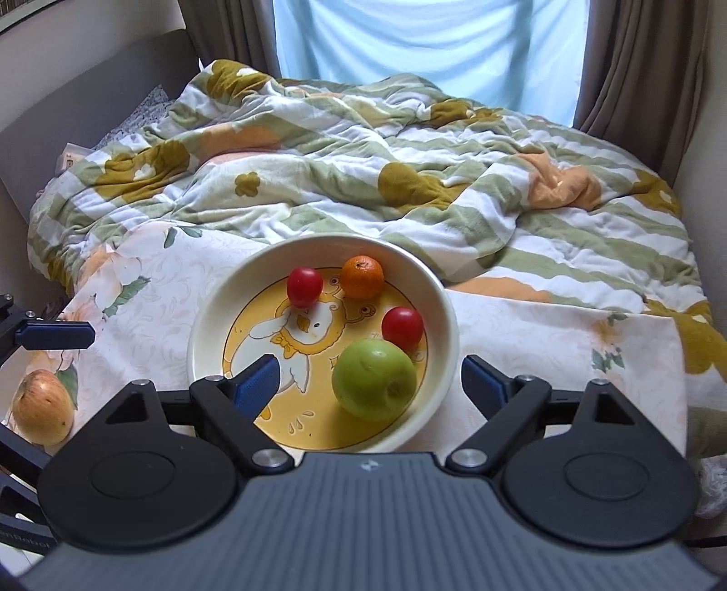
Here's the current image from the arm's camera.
Q: point (562, 327) vs point (484, 221), which is further away
A: point (562, 327)
B: point (484, 221)
A: B
Q: Tell me if point (101, 212) is beyond 0.55 m from the camera.
A: No
B: Yes
A: B
Q: the depth at point (441, 62)?
A: 0.466 m
B: 1.719 m
C: 1.112 m
D: 0.720 m
A: C
Q: Point (176, 223) — depth?
A: 1.709 m
B: 0.819 m
C: 0.188 m
D: 0.392 m
A: D
Q: Can you tell how far point (622, 286) is from the camera?
A: 2.064 m
B: 0.967 m
C: 0.453 m
D: 0.212 m
A: C
Q: Guess how far point (178, 176) is from the lens.
A: 0.820 m
B: 1.437 m
A: A
Q: Q: distance between point (178, 176) and point (176, 223)?
A: 0.556 m
B: 0.316 m
A: A
